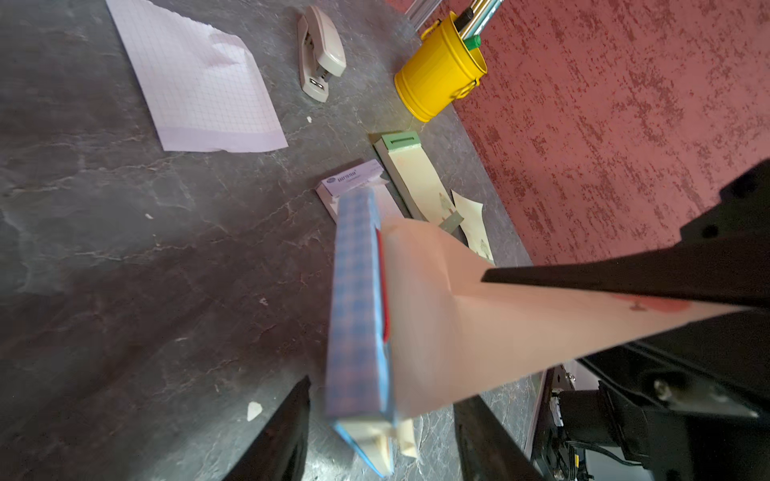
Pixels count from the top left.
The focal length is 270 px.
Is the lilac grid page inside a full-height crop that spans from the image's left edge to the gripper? yes
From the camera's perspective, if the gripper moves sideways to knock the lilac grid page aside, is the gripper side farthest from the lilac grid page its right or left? right
